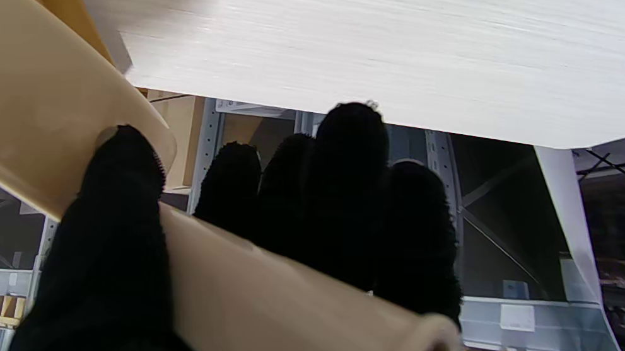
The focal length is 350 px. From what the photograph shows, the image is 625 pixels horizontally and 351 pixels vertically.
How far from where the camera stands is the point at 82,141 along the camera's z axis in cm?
8.8

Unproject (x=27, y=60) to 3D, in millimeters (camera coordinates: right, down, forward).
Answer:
(-72, -29, 77)

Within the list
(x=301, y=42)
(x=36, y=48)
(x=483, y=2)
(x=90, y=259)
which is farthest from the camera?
(x=301, y=42)

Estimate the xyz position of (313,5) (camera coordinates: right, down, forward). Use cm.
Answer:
(0.0, -11.4, 23.0)

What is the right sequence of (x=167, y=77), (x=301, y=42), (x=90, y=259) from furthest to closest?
(x=167, y=77) > (x=301, y=42) > (x=90, y=259)

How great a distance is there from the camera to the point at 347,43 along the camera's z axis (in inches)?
10.67

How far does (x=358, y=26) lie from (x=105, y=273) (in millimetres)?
240

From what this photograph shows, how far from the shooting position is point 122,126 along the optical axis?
0.314ft

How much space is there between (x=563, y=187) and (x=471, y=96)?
12.34 inches

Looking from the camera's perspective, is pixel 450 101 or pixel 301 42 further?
pixel 450 101

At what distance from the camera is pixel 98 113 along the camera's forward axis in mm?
91

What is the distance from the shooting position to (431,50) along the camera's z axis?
0.913 ft

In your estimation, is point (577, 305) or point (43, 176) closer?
point (43, 176)

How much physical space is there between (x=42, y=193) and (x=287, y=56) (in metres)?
0.240

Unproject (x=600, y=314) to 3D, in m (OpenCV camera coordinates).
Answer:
(0.394, 0.192, 0.526)

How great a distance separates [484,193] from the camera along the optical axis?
0.537m

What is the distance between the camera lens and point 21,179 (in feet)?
0.254

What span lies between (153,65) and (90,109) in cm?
25.0

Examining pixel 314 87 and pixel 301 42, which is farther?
pixel 314 87

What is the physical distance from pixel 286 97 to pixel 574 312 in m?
0.496

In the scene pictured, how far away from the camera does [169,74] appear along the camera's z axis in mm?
323

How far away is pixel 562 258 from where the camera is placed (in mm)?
538

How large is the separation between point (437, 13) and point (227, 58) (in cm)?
16.7
